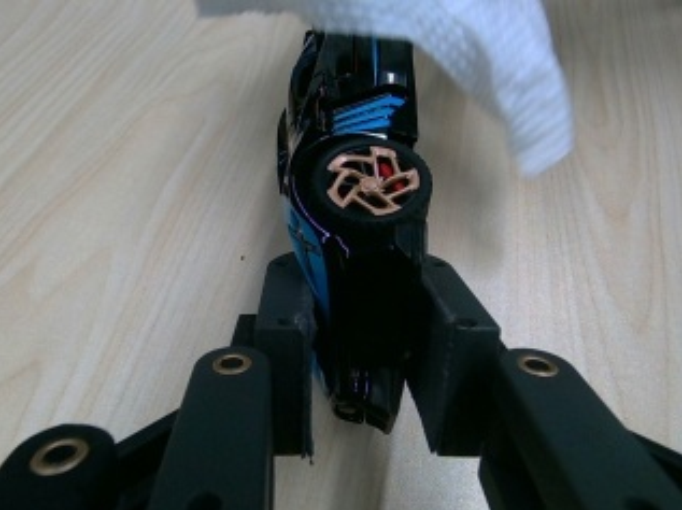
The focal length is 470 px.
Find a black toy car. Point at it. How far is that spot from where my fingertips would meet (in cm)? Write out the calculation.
Where the fingertips would meet: at (353, 289), depth ≈ 11.4 cm
Black toy car: at (349, 168), depth ≈ 7.2 cm
Ahead = object depth − fingertip depth = 7.2 − 11.4 = -4.2 cm
Right of the fingertips ≈ -0.4 cm
Down from the fingertips ≈ -2.1 cm
Straight-line distance = √(ahead² + right² + down²) = √((-4.2)² + (-0.4)² + (-2.1)²) = 4.7 cm
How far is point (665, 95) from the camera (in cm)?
20.0
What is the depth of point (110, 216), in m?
0.165
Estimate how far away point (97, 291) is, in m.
0.147
